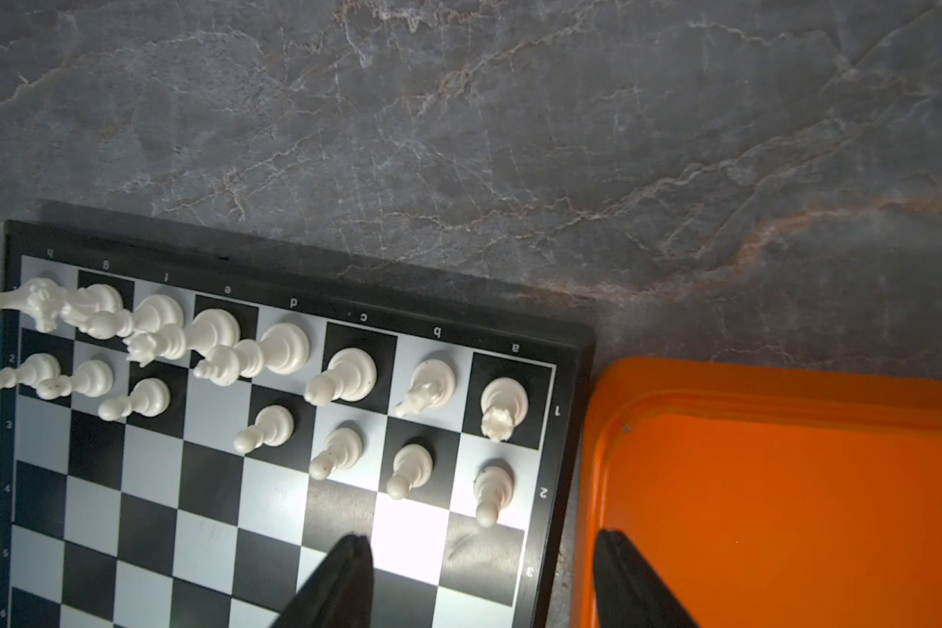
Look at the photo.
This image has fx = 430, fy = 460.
For the orange tray located at (864, 525) to get to the black-and-grey checked chessboard located at (162, 539), it must be dragged across the image to the left.
For the small white plastic pawn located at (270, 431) to be centred across the width of the image, it must move to the right.
Looking at the image, the small white plastic pawn is positioned relative to the black-and-grey checked chessboard located at (162, 539) in this vertical direction: up.
